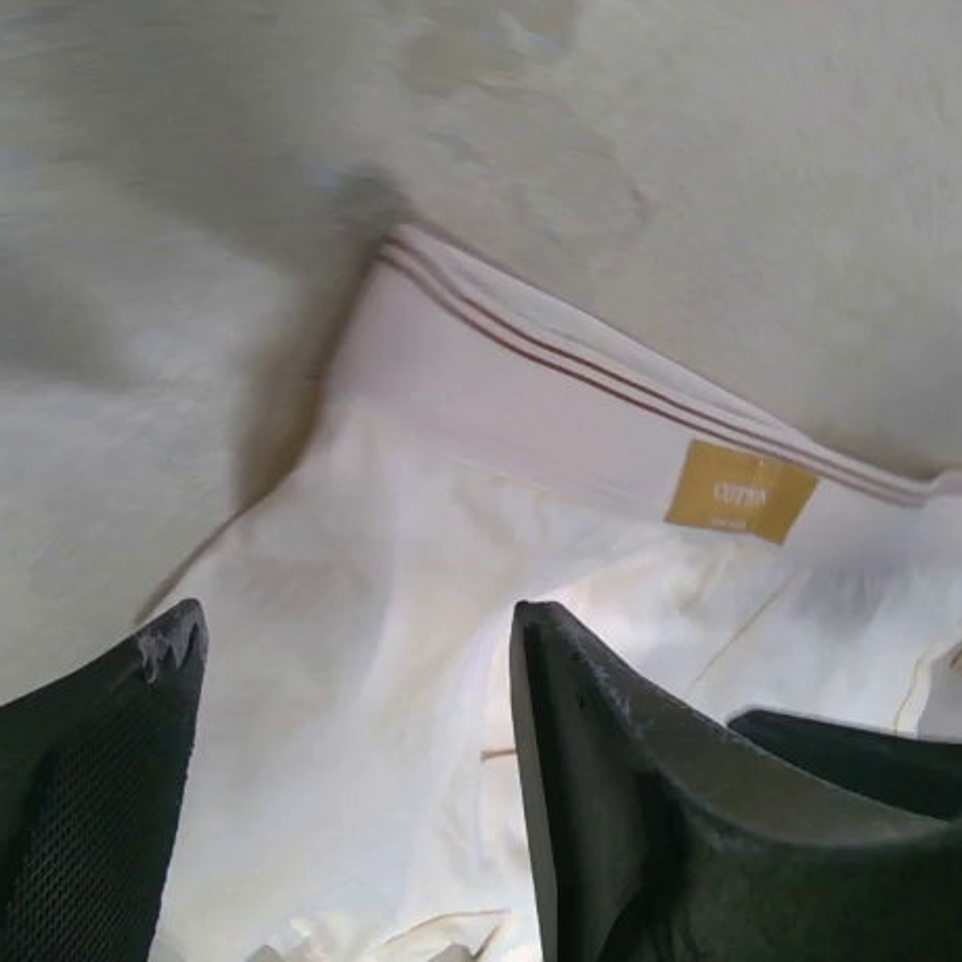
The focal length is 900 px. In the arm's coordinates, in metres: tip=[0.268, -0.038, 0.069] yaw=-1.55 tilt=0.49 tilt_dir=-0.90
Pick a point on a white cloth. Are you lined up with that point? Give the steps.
White cloth: at (474, 495)
Spot straight below the gripper: (276, 448)
Gap right in the image ≈ 0.048 m
Gap up in the image ≈ -0.023 m
Image right, in the arm's axes = (cos(yaw), sin(yaw)) = (cos(-1.55), sin(-1.55)) = (0.021, -1.000)
Image up, in the arm's axes = (-sin(yaw), cos(yaw)) = (1.000, 0.021)
Move = gap right · image right + gap up · image up = 0.048 · (0.021, -1.000) + (-0.023) · (1.000, 0.021) = (-0.022, -0.048) m
Target = tip + move = (0.268, -0.038) + (-0.022, -0.048) = (0.246, -0.086) m
Distance to move = √((-0.022)² + (-0.048)²) = 0.053 m
Lined up (within 0.02 m)? 0.053 ≥ 0.02, so no
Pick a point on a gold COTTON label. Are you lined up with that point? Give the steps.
Gold COTTON label: at (740, 491)
Spot straight below the gripper: (276, 448)
Gap right in the image ≈ 0.134 m
Gap up in the image ≈ -0.043 m
Image right, in the arm's axes = (cos(yaw), sin(yaw)) = (cos(-1.55), sin(-1.55)) = (0.021, -1.000)
Image up, in the arm's axes = (-sin(yaw), cos(yaw)) = (1.000, 0.021)
Move = gap right · image right + gap up · image up = 0.134 · (0.021, -1.000) + (-0.043) · (1.000, 0.021) = (-0.040, -0.135) m
Target = tip + move = (0.268, -0.038) + (-0.040, -0.135) = (0.228, -0.173) m
Distance to move = √((-0.040)² + (-0.135)²) = 0.141 m
Lined up (within 0.02 m)? 0.141 ≥ 0.02, so no
